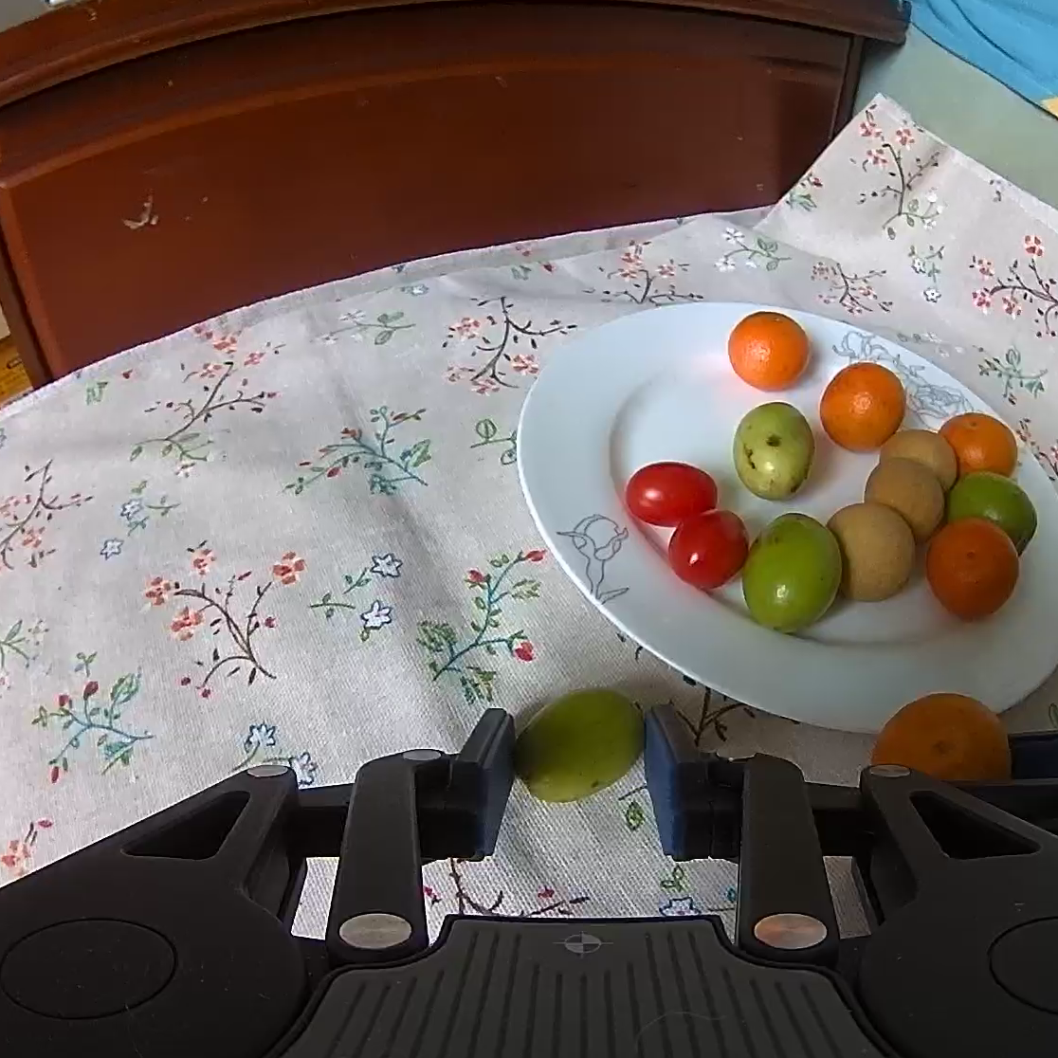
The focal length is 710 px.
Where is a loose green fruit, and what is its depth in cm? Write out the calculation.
Location: (576, 744)
Endpoints: (556, 698), (604, 789)
Apparent span = √((604 − 556)² + (789 − 698)²) = 103 px
Real span ≈ 2.4 cm
Distance = focal length × real span ÷ apparent span = 710 × 2.4 ÷ 103 = 16.5 cm
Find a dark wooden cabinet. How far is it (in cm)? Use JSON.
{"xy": [413, 136], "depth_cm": 25.8}
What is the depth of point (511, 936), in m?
0.06
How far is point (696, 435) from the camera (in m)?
0.25
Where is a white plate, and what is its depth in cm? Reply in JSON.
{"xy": [847, 668], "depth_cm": 18.1}
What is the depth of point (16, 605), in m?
0.18
